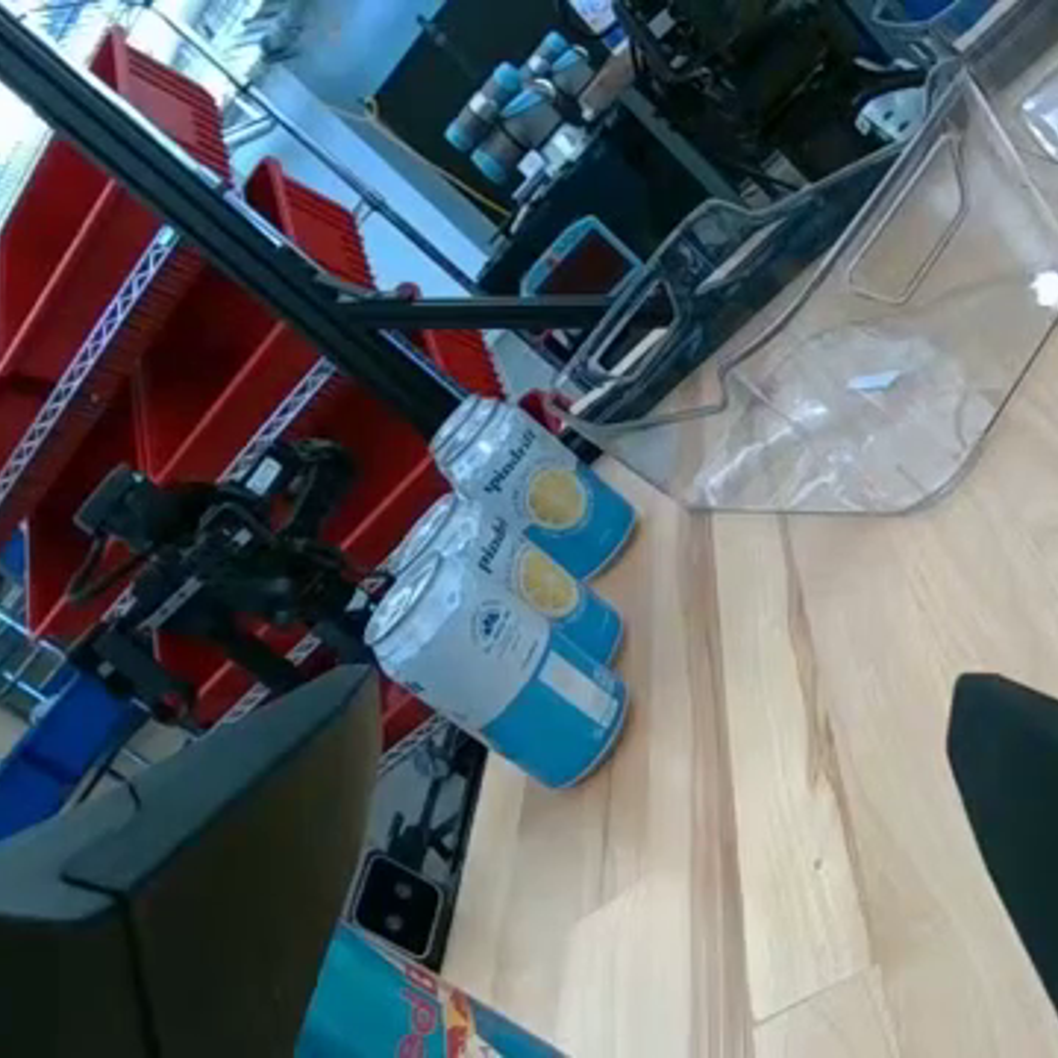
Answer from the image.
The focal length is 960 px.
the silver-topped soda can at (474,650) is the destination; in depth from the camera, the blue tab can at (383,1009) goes farther
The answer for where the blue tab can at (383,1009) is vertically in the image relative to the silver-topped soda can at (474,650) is down.
